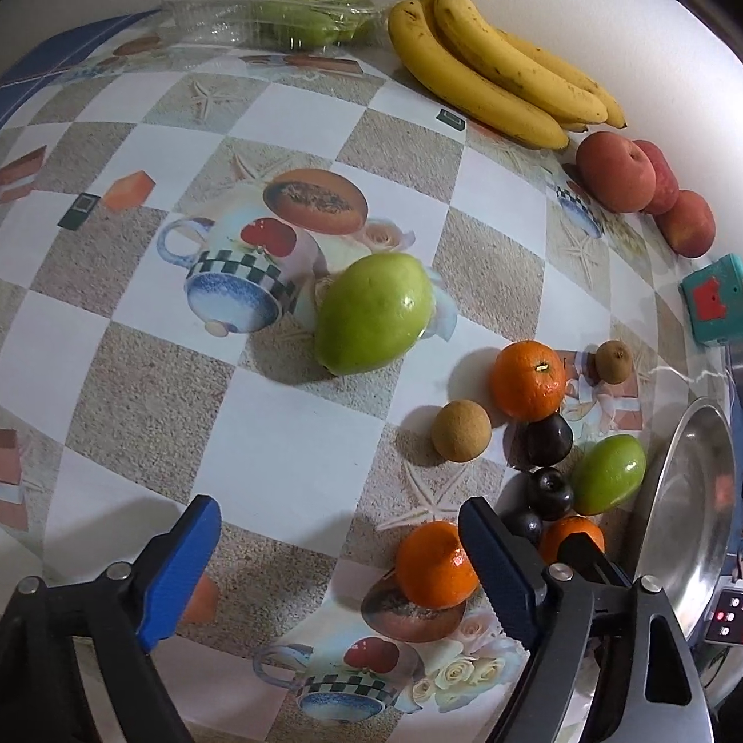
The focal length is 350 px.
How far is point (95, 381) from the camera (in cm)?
13.1
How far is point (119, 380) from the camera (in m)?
0.133
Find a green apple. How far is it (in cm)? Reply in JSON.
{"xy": [377, 308], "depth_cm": 11.9}
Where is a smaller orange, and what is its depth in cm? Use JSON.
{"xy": [434, 574], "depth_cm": 11.5}
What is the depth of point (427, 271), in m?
0.162
